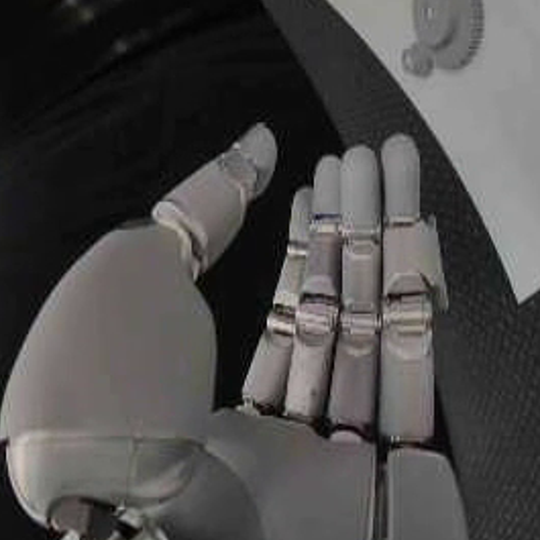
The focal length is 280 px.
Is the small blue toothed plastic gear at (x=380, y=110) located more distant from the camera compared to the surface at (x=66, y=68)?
not visible

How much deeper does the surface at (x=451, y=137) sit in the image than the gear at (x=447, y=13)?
around 2.4 inches

